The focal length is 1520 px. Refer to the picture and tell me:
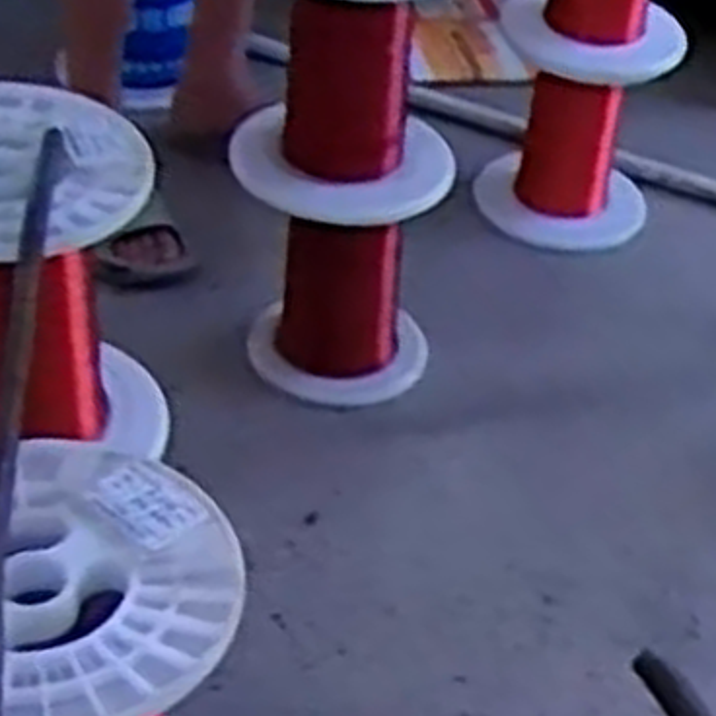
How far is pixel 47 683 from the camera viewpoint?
0.688 meters

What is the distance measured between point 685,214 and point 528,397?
16.29 inches

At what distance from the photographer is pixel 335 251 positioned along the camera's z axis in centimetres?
150.1

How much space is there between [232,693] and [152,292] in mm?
579

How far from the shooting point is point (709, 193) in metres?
1.900

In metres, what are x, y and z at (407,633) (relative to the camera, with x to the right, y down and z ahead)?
(0.044, 0.246, 1.339)

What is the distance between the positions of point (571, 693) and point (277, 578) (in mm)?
285

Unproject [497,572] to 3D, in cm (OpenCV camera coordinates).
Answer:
(12.9, 20.0, 139.6)

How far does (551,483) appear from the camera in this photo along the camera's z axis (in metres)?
1.506

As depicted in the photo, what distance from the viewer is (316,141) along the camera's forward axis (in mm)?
1507

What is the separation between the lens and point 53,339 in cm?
104.6

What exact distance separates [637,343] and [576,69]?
13.00 inches

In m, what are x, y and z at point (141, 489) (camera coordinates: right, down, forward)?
(-0.111, 0.068, 0.786)

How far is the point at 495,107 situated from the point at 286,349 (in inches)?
22.41

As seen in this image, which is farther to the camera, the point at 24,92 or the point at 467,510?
the point at 467,510

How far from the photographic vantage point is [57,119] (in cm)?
107.1

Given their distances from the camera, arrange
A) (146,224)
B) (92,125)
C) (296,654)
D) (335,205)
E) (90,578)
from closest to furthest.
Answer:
(90,578) → (92,125) → (296,654) → (335,205) → (146,224)

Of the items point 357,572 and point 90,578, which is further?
point 357,572

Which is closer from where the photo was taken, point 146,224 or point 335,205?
point 335,205

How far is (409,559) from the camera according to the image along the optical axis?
1.420m

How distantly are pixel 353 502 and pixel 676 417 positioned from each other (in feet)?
1.278

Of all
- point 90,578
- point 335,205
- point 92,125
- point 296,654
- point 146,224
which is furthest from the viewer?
point 146,224

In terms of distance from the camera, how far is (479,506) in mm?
1476
